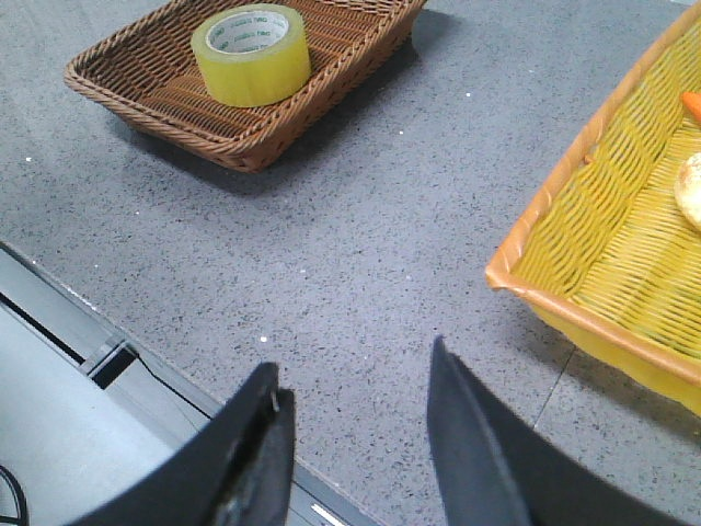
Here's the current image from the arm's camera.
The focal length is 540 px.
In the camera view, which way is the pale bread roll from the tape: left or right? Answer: Right
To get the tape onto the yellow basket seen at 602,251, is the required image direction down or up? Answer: Down
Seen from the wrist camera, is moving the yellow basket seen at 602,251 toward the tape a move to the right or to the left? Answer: Left
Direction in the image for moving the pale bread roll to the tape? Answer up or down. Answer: Up
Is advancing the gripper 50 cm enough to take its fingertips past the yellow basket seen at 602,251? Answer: Yes
